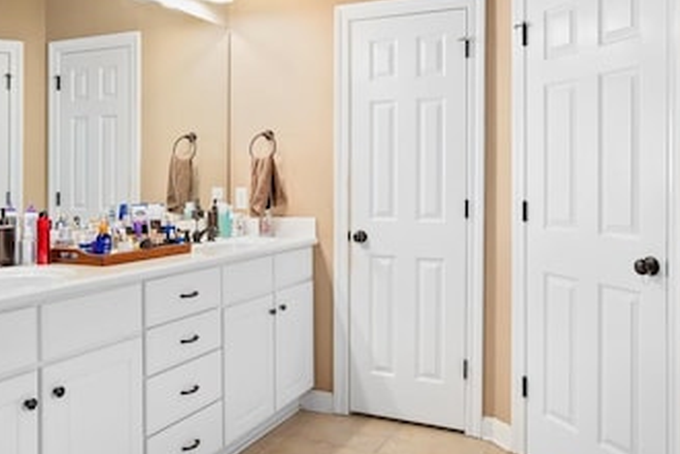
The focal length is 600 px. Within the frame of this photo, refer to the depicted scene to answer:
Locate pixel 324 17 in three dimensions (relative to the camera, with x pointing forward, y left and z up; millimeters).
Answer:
(3126, 82, 1128)

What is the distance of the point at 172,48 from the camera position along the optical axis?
303 cm

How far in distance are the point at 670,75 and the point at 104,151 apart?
231 centimetres

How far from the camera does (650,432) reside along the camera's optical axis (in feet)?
6.92

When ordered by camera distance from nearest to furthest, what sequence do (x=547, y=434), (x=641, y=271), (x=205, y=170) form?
(x=641, y=271), (x=547, y=434), (x=205, y=170)

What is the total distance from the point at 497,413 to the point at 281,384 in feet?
3.43

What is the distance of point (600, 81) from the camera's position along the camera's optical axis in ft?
7.30

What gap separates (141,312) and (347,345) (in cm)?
136

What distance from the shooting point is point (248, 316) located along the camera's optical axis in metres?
2.69

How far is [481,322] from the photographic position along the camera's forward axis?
290 cm

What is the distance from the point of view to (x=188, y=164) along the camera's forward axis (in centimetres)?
315

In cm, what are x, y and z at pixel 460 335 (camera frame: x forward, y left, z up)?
(296, -59, -52)

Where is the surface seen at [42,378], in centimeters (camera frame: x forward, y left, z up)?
(176, 85, -43)

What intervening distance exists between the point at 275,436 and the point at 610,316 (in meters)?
1.67

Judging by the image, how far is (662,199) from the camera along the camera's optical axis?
202cm

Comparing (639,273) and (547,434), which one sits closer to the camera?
(639,273)

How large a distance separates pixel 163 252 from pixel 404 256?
1.17 meters

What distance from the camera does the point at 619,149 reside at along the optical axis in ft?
7.14

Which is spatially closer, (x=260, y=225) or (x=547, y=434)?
(x=547, y=434)

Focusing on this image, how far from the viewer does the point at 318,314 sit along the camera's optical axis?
3255 millimetres

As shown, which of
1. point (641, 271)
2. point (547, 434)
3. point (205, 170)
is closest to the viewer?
point (641, 271)

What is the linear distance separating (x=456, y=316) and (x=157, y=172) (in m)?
1.65
